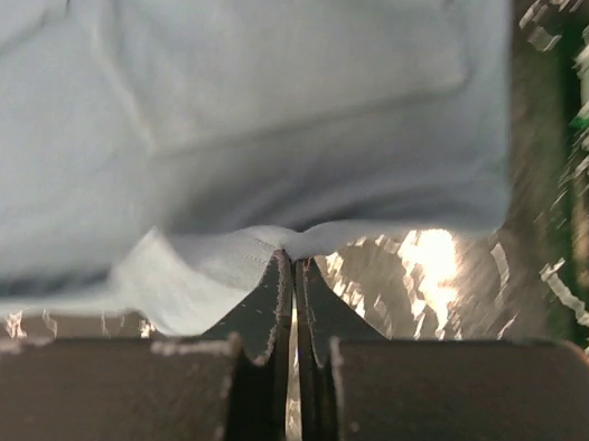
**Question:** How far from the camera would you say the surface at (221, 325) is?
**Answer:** 8.9 cm

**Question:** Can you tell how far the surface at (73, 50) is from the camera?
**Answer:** 28.2 cm

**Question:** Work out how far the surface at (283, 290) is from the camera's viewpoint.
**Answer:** 10.9 cm

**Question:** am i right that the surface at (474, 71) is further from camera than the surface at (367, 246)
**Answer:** no

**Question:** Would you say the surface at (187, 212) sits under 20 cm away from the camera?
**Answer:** no

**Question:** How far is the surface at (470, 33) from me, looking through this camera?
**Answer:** 23.0 cm

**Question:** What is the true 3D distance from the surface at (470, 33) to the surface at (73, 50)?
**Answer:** 24.5 cm

